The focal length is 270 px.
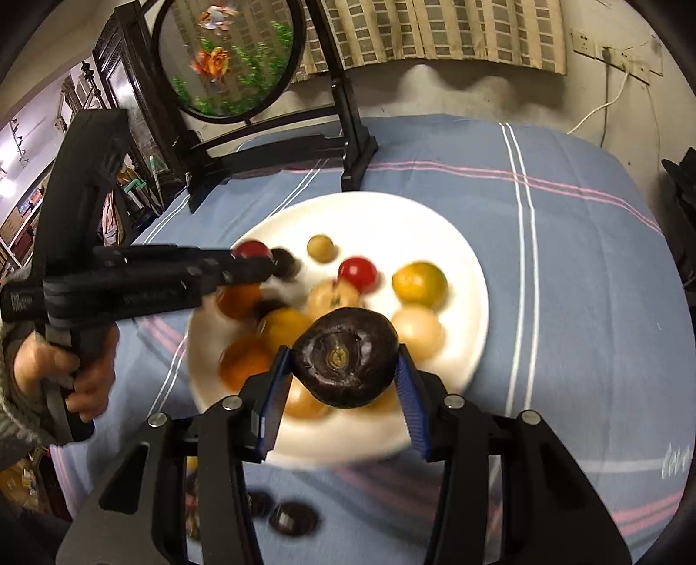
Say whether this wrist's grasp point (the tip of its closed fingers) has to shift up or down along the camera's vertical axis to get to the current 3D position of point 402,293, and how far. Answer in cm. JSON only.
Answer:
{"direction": "up", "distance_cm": 3.0}

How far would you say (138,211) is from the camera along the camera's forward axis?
2.093 meters

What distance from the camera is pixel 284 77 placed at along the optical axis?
281mm

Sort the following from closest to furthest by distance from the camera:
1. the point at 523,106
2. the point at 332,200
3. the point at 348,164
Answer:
the point at 332,200 < the point at 348,164 < the point at 523,106

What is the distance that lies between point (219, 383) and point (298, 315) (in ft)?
0.302

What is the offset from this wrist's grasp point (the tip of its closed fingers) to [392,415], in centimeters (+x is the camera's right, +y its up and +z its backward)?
(2.9, -4.5, -2.1)

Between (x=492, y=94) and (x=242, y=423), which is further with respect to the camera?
(x=492, y=94)

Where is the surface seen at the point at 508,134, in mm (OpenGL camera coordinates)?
(257, 234, -312)

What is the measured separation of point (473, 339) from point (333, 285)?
107 mm

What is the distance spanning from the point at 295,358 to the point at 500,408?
0.135m

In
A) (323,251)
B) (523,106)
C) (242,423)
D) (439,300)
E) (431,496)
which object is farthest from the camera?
(523,106)

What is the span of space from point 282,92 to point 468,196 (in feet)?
0.948

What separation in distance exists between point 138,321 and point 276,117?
0.368 metres

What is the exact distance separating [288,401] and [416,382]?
10.2 centimetres

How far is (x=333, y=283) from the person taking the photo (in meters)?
0.201

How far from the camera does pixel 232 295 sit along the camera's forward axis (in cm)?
21.4

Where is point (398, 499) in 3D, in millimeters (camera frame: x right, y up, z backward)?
(33, -134, -124)

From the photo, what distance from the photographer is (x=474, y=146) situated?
1.030ft

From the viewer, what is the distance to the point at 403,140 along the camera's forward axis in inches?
15.03

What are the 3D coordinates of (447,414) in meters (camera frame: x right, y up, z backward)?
(0.030, -0.039, -0.068)

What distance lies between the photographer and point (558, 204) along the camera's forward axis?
21.1 cm

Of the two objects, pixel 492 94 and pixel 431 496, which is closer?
pixel 431 496

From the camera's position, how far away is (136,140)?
1158mm

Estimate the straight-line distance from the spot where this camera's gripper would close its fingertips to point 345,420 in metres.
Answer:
0.066

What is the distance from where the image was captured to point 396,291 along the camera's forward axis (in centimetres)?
19.1

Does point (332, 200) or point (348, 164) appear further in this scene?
point (348, 164)

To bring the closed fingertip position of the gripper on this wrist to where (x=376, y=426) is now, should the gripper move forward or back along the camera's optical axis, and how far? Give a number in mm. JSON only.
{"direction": "forward", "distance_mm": 20}
